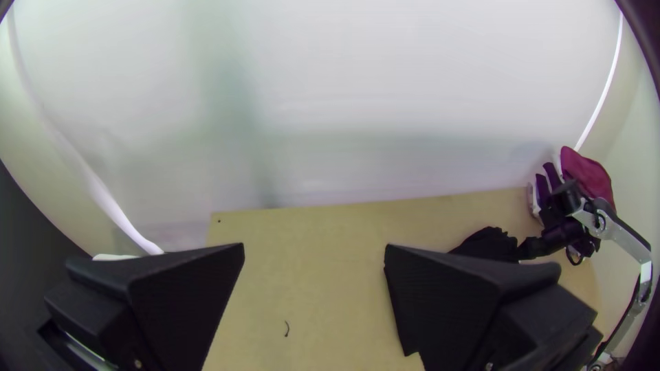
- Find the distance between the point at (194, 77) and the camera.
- 354 millimetres.
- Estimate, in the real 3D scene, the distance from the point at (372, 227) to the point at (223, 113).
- 399 millimetres.
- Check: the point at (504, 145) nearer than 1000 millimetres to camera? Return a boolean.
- True
